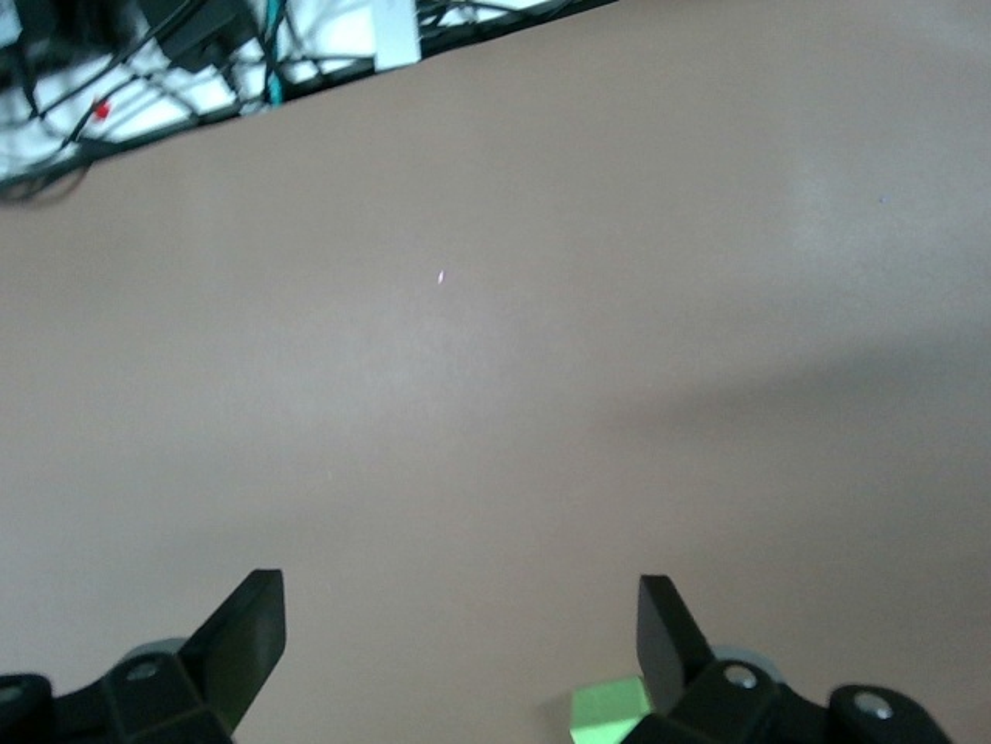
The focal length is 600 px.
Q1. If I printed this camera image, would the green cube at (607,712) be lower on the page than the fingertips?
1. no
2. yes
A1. 2

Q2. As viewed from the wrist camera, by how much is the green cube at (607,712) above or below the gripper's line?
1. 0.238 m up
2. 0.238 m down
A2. 2

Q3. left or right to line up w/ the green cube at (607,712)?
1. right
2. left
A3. 1

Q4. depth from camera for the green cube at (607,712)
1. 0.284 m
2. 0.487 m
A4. 2

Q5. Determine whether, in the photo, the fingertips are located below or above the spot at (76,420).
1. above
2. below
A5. 2

